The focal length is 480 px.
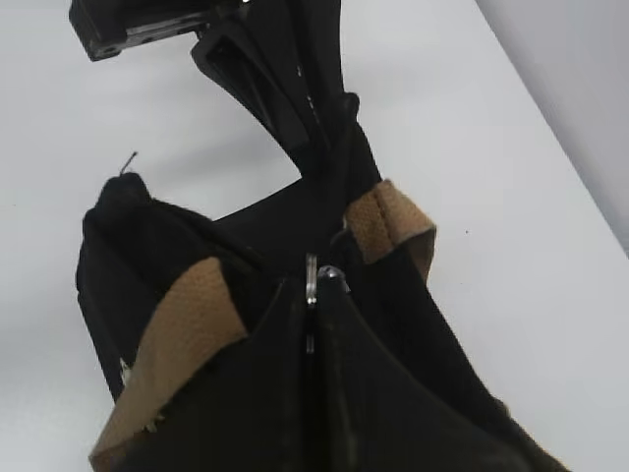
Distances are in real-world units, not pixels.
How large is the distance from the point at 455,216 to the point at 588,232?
13.8 cm

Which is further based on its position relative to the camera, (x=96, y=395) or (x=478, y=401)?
(x=96, y=395)

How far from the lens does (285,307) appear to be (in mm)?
101

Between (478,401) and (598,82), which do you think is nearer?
(478,401)

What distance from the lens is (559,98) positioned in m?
0.470

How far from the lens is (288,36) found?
0.635 ft

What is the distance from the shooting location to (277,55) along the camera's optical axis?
193mm

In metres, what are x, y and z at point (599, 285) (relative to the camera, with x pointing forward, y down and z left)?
(0.425, 0.059, -0.246)

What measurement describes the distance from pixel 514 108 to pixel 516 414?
277 millimetres

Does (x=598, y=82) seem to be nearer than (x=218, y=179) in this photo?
No

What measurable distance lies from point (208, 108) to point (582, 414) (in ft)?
1.212

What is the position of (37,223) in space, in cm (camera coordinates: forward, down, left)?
(30.7, 0.3, 17.6)

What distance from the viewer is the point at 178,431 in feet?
0.206

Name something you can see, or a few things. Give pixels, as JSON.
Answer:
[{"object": "small silver clasp", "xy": [312, 278]}]

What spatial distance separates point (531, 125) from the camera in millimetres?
468

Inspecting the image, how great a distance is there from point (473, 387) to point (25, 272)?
0.871ft

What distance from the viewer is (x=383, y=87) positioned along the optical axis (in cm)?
42.7

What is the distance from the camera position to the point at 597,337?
0.404 m
